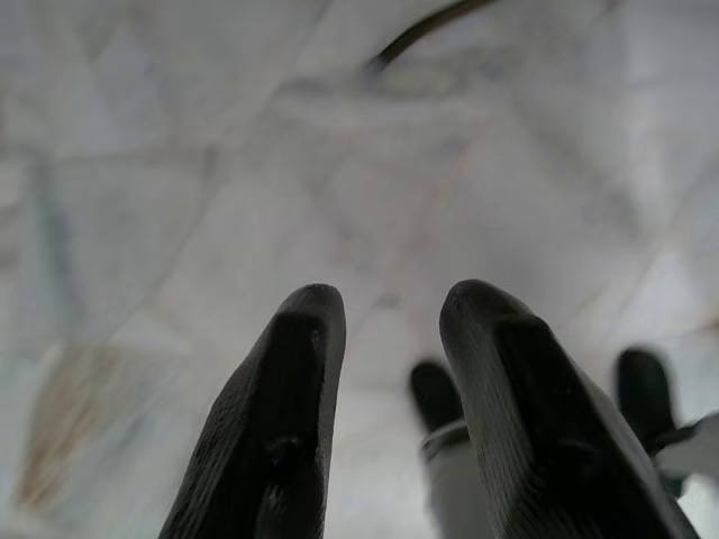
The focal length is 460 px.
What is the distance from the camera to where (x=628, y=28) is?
766mm

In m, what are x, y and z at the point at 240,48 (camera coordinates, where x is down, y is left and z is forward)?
(-0.394, 0.215, 0.809)

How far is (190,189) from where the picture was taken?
0.790 meters

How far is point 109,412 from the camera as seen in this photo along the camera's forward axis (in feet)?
2.505

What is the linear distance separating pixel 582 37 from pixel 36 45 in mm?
986

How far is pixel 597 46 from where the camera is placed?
760mm

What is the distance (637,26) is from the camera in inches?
30.19

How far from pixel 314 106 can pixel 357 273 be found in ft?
0.999

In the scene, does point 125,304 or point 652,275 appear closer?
point 652,275

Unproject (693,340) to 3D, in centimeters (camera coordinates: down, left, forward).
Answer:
(9.6, -45.3, 62.2)

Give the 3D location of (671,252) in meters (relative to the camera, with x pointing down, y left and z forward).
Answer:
(-0.027, -0.438, 0.644)

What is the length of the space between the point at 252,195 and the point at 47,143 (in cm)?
41.0

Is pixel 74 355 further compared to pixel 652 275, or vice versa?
pixel 74 355

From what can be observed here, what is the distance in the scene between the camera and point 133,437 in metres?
0.751

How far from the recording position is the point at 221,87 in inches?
31.64

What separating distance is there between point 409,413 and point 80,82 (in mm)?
826

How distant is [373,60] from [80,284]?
2.084 feet

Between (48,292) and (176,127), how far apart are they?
37.0cm

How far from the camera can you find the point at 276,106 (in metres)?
0.788

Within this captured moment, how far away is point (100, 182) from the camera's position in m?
0.814
